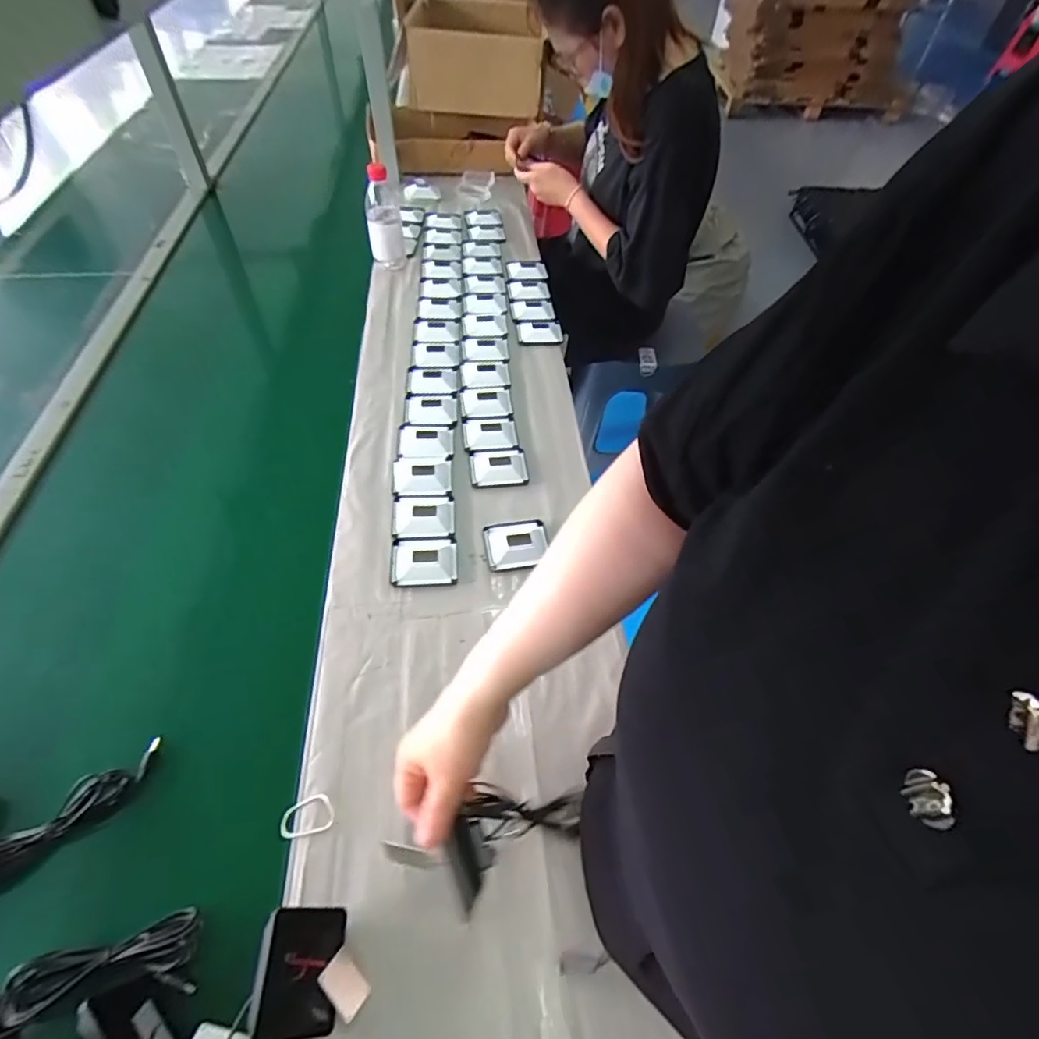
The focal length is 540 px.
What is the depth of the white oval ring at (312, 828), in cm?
49.1
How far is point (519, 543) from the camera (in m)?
0.68
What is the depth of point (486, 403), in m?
0.84
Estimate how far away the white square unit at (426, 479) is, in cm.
74.5
